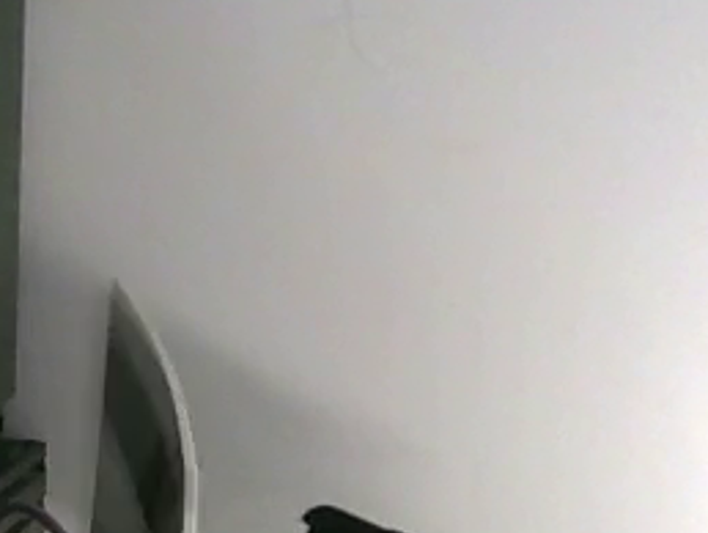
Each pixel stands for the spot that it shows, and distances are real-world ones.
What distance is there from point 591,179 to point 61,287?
35.3cm

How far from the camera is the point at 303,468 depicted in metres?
0.733

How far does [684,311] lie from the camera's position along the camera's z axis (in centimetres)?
72.4

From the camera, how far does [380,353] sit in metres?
0.728

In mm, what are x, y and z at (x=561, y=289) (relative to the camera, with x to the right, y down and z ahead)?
(130, 17, 725)

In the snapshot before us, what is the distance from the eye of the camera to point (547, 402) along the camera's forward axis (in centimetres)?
72.9

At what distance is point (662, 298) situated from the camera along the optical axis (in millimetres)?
724

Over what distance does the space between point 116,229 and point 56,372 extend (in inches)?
4.28

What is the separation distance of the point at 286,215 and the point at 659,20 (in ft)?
0.846

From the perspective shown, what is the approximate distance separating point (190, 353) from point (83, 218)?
117 millimetres

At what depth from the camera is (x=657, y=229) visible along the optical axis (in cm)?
72.3

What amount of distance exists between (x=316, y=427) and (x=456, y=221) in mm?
164

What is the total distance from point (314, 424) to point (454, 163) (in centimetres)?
19.4

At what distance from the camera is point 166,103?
71.9 cm

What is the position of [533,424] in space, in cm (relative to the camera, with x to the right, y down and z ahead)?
(11.6, 10.5, 72.9)

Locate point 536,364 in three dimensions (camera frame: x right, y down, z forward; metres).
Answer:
(0.116, 0.065, 0.727)

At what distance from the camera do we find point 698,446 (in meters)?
0.728

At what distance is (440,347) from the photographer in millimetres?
727
